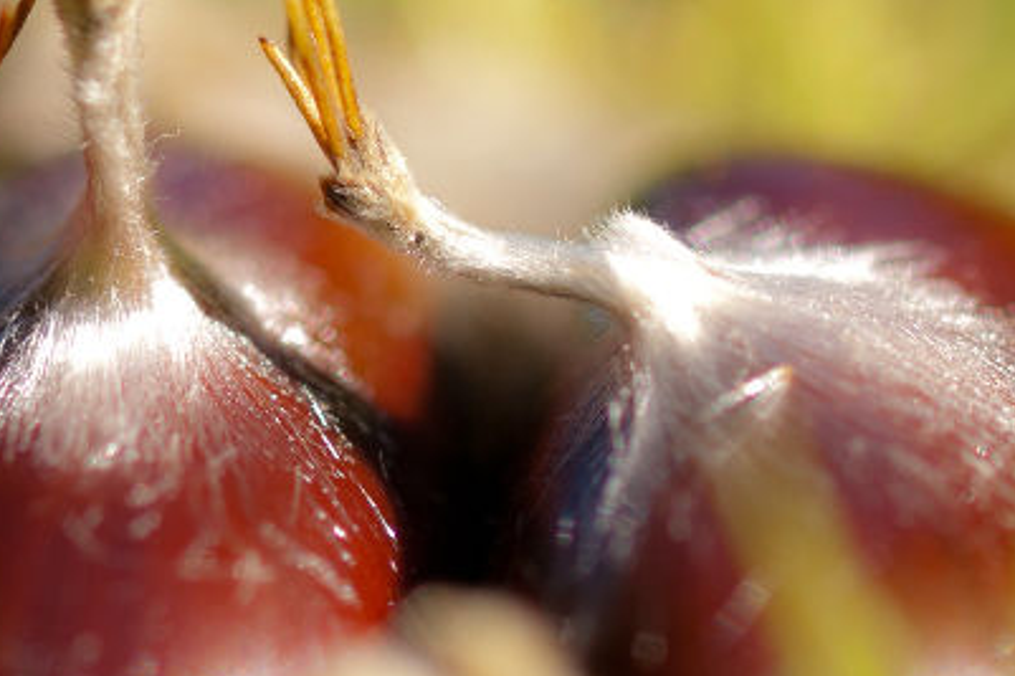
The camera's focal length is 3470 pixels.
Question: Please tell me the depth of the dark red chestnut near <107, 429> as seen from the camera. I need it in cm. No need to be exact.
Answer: 12cm

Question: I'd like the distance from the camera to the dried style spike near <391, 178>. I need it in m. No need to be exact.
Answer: 0.12m

